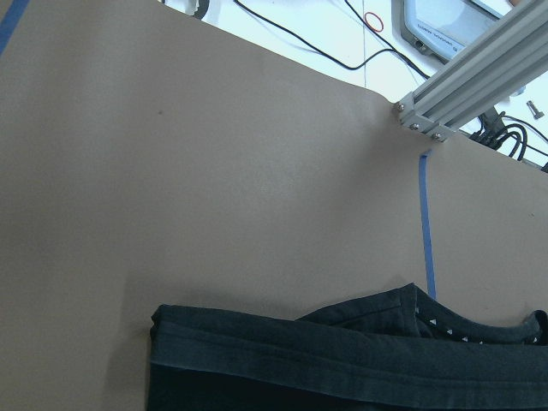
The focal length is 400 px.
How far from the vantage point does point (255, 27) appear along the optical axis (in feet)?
1.844

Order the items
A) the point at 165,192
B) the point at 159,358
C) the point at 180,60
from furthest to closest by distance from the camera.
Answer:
the point at 180,60 > the point at 165,192 > the point at 159,358

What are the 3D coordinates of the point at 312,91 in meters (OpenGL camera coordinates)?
(0.039, 0.119, -0.407)

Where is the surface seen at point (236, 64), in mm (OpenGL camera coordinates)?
(-35, 135, -375)

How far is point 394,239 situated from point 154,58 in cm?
27.0

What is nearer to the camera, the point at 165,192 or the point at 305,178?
the point at 165,192

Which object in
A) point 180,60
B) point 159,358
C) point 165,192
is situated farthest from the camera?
point 180,60

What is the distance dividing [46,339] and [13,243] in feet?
0.205

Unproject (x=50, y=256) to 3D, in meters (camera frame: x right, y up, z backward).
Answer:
(-0.141, -0.031, -0.250)

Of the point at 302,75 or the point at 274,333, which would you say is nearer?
the point at 274,333

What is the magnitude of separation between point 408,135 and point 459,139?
87mm

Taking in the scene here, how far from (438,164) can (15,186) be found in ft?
1.326

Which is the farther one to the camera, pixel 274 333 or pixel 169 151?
pixel 169 151

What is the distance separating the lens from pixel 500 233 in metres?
0.455

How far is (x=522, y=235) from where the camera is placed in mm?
474

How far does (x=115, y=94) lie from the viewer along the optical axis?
1.017 ft

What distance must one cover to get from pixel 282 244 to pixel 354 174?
11.4cm

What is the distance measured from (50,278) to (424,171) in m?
0.367

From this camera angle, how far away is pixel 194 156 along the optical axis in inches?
12.62

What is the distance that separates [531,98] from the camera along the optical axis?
0.845m

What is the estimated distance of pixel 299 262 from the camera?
0.326 m

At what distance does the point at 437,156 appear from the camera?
45.5 centimetres

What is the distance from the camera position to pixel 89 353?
0.788 ft
